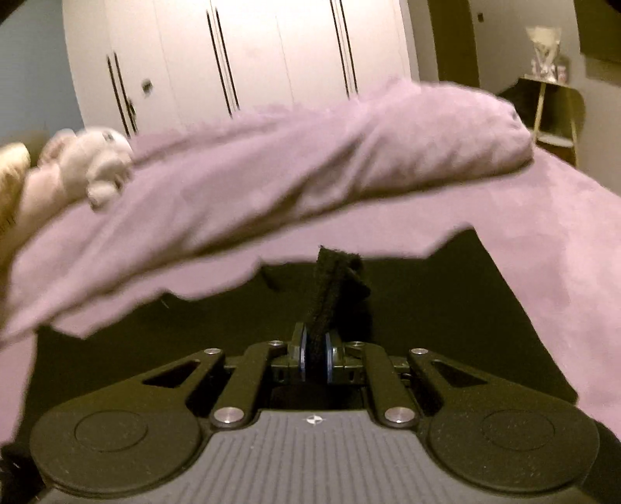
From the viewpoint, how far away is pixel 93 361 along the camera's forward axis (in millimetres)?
259

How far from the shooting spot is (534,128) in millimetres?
1384

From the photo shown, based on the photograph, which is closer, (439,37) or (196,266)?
(196,266)

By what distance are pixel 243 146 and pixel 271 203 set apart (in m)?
0.14

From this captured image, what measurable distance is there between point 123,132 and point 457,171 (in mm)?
2222

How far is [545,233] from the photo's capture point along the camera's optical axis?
30.0cm

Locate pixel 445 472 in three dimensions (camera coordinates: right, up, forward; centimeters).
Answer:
(2.3, -3.7, 3.9)

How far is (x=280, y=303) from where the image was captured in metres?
0.30

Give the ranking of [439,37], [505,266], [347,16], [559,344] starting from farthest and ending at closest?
[439,37]
[347,16]
[505,266]
[559,344]

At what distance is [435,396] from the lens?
0.07 meters

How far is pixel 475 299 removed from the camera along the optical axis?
237mm

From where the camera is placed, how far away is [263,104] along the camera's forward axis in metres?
1.75

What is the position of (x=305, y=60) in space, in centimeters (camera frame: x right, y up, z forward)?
(-6.7, 134.4, 157.7)

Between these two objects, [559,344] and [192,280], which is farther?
[192,280]

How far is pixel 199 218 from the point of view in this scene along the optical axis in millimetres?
416

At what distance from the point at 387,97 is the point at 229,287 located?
21.41 inches

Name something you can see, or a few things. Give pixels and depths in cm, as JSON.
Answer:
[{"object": "soft toy", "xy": [89, 163], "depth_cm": 42.8}]

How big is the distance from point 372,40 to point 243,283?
1.97 meters
